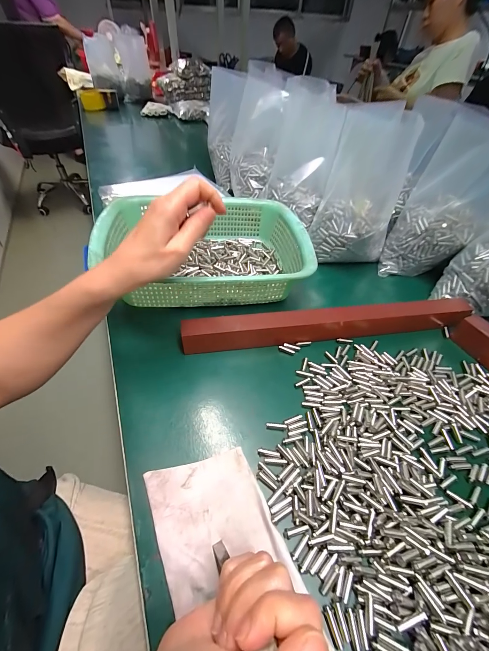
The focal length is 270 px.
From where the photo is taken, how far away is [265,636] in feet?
0.416

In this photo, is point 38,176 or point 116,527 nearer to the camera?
point 116,527

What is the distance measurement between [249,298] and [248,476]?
22.2cm

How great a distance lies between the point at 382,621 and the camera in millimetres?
190

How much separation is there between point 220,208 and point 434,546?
0.335 m

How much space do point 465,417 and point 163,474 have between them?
0.322m

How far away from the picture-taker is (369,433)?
0.920ft

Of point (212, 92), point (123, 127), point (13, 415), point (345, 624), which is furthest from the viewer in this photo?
point (123, 127)

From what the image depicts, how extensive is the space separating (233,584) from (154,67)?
2.101 meters

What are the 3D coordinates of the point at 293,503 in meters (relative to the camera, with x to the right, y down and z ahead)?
(0.042, 0.153, 0.233)

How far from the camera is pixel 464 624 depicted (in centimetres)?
18.5

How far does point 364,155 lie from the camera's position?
43.0 centimetres

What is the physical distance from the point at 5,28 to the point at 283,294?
2.013 meters

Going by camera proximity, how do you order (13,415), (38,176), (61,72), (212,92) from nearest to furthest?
1. (13,415)
2. (212,92)
3. (61,72)
4. (38,176)

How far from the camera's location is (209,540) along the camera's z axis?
0.216 meters

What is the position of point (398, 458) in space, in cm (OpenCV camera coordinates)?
(15.0, 12.9, 26.3)

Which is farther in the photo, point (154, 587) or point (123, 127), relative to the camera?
point (123, 127)

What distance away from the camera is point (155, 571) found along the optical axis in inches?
8.03

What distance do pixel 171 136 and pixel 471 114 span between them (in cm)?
117.0

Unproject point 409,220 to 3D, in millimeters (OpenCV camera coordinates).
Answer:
(274, -174, 449)

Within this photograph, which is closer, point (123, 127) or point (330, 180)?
point (330, 180)

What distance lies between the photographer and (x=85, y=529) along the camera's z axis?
341mm

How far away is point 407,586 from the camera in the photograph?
200 mm
